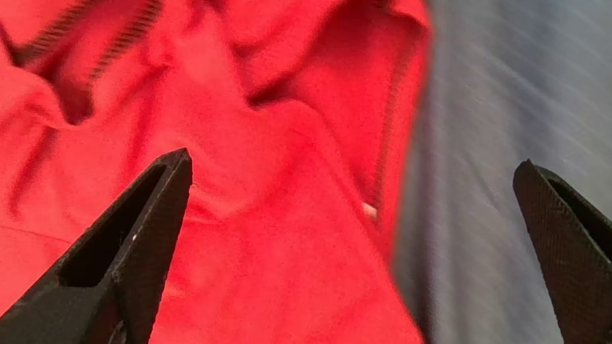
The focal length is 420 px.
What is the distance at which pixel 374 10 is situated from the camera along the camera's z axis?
6.78 inches

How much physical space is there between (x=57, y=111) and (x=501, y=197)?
19.6 cm

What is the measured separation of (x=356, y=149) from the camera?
17.7 centimetres

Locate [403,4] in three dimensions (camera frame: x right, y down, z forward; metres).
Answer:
(0.038, -0.065, 0.163)

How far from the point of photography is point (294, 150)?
18.1 centimetres

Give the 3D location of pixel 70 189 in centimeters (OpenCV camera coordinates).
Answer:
(-11.4, 0.9, 20.6)

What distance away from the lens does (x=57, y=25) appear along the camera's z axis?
191 millimetres

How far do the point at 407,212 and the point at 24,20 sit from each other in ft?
0.61

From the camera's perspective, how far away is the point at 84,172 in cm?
20.3

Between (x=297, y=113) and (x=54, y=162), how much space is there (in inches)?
4.83

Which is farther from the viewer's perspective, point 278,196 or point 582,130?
point 278,196

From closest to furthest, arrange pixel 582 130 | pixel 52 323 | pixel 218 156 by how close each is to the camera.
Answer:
pixel 52 323
pixel 582 130
pixel 218 156

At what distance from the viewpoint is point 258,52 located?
0.18 meters

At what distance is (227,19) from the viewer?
0.598ft

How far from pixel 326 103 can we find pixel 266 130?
0.03 metres

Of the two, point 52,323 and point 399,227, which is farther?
point 399,227

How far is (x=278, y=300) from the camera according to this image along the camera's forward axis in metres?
0.19

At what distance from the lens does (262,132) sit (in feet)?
0.60

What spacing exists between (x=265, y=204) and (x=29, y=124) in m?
0.12

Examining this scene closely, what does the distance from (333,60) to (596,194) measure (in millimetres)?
114

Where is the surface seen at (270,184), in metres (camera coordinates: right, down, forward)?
(-0.015, 0.005, 0.183)

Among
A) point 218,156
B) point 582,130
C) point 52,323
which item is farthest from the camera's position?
point 218,156

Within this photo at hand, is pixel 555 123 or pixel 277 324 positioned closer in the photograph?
pixel 555 123
